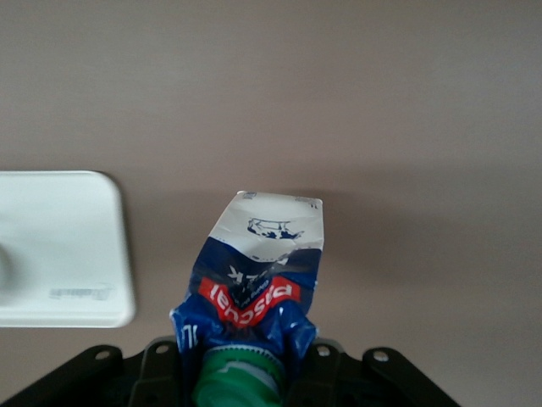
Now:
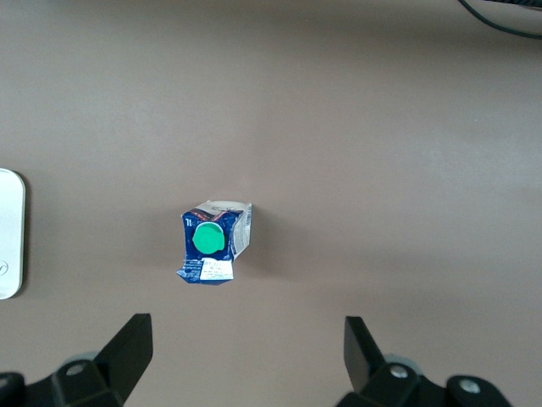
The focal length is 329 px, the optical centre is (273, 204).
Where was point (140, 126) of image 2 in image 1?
[261, 87]
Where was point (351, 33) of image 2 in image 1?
out of view
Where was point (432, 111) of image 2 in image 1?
out of view
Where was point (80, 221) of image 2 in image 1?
[194, 225]
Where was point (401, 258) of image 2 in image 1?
out of view
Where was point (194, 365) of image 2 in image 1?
hidden
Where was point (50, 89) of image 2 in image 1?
[127, 47]
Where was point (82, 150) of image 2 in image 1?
[184, 130]
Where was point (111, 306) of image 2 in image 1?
hidden
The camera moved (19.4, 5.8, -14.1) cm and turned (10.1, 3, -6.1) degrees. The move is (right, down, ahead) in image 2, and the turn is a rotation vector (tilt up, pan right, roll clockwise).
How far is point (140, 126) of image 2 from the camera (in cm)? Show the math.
In image 1: (261, 87)
Lens distortion: small
With the camera's turn undone = (261, 87) rotated by (-10.1, -3, 6.1) degrees = (254, 147)
Disparity in x = 254 - 140 = 114 px
Pixels from centre = 254 - 273 = -19 px
Depth = (focal length · move right - pixels from centre · move ahead) / disparity = (329 · 19.4 - (-19) · (-14.1)) / 114 = (6382.6 - 267.9) / 114 = 6114.7 / 114 = 53.6 cm
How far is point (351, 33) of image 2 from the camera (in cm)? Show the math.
In image 1: out of view, so can't triangulate
Depth ≈ 51.7 cm
